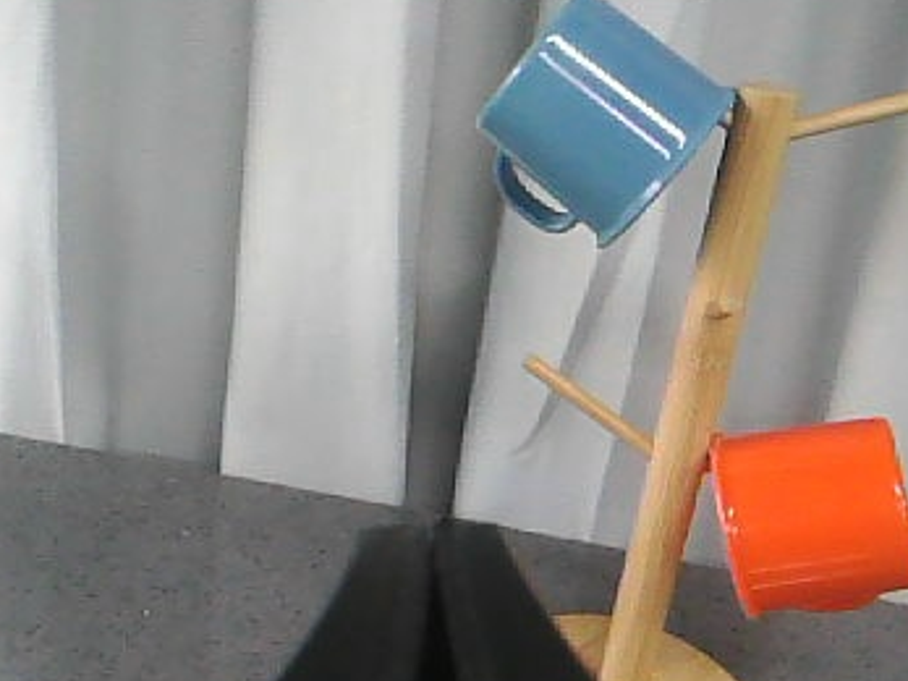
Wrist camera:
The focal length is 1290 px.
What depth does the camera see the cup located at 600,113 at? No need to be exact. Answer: 0.44 metres
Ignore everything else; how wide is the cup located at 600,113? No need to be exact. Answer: 0.07 metres
